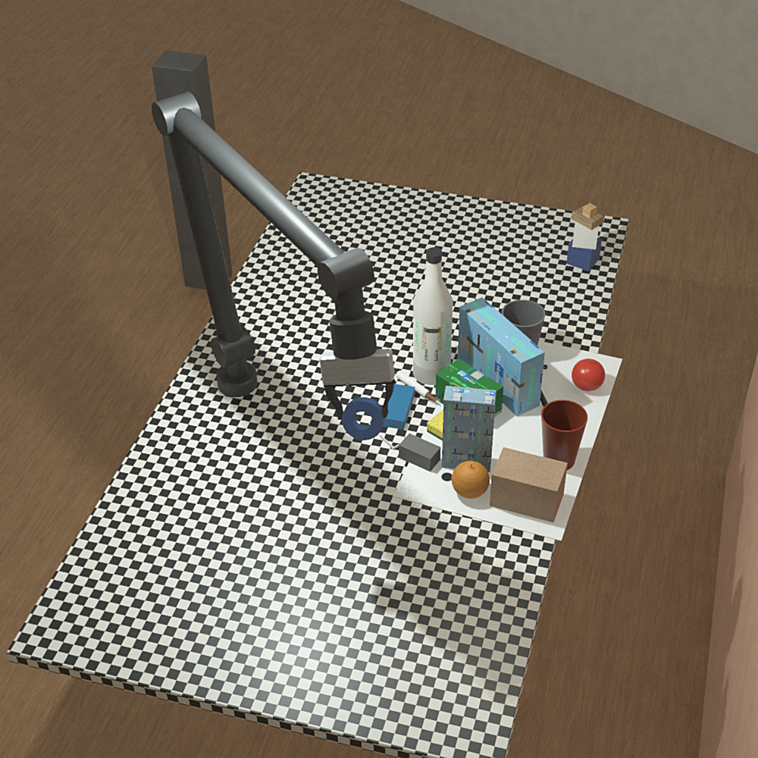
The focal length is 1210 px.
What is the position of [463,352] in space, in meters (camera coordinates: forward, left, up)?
(2.448, -0.171, 0.053)

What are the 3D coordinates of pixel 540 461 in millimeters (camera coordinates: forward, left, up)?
(2151, -288, -146)

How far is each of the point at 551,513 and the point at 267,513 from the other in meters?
0.508

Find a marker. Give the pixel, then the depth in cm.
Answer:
(416, 385), 240.4 cm

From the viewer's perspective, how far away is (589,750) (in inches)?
105.88

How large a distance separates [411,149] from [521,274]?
6.551 ft

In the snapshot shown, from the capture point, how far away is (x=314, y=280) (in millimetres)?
2694

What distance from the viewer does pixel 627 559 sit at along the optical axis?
309.2 centimetres

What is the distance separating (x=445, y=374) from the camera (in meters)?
2.347

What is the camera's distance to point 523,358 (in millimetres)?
2269

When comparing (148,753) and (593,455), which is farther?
(593,455)

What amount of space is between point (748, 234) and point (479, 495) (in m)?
2.354

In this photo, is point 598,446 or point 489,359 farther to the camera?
point 598,446

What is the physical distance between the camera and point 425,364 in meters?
2.397

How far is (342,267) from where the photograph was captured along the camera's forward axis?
1.843 metres

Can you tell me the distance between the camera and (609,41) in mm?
4776

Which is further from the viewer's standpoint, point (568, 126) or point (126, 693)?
point (568, 126)

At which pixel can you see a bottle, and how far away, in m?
(432,322), 2.321 m

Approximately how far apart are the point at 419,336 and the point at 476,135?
2.467 meters
